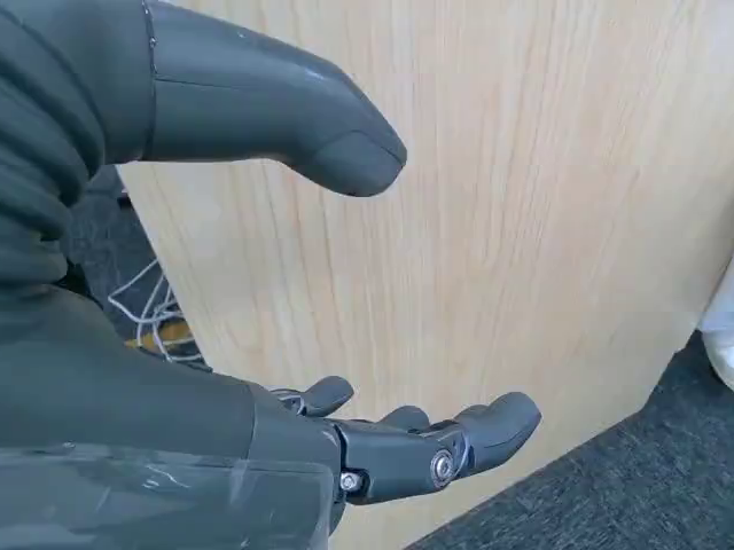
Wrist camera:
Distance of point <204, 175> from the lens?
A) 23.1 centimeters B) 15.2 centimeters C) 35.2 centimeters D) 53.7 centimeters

A

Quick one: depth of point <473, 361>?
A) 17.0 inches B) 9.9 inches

A

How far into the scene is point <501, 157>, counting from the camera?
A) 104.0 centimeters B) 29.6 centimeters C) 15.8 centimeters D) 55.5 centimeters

B

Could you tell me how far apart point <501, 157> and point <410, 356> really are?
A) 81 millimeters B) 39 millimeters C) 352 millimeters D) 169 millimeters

D

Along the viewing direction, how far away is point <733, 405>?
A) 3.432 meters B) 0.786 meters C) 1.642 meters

B

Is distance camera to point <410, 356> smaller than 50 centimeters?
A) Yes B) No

A

